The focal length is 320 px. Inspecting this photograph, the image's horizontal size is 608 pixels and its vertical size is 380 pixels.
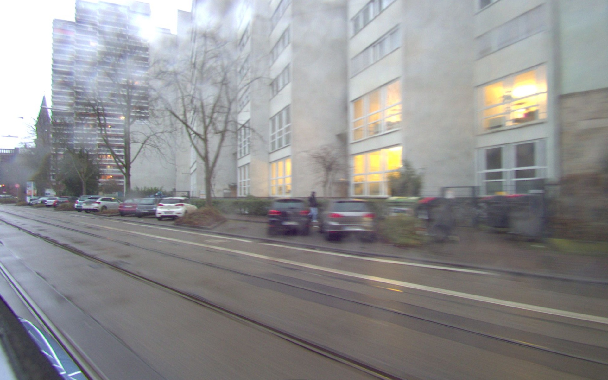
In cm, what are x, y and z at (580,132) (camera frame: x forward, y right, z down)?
(1233, 1097, -215)

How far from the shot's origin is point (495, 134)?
59.6ft

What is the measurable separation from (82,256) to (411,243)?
8.87m

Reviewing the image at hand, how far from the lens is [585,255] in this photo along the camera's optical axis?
767 centimetres

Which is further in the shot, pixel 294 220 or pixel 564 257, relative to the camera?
pixel 294 220

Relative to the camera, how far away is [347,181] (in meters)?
22.2

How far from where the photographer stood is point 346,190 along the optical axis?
24022 millimetres

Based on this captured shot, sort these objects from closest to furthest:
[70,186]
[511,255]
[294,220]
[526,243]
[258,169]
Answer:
[511,255] < [526,243] < [294,220] < [258,169] < [70,186]

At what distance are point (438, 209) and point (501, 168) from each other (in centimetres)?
1083

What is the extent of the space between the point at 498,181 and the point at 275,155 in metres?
15.8

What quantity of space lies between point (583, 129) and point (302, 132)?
1510cm

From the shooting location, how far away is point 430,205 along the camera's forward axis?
9907 mm

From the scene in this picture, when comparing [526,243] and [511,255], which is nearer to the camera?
[511,255]

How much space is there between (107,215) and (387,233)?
878 inches

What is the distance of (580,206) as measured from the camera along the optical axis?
26.6 ft

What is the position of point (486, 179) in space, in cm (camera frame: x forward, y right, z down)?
(1927, 1143, -59)

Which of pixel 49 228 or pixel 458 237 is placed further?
pixel 49 228

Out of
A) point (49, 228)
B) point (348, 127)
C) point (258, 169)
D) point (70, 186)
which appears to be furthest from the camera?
point (70, 186)

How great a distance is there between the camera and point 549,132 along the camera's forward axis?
13.0 metres

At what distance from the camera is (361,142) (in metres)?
21.1

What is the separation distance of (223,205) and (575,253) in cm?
2210

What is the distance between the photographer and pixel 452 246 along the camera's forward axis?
923 centimetres

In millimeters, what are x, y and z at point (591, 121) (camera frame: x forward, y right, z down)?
(12138, 11228, -2510)
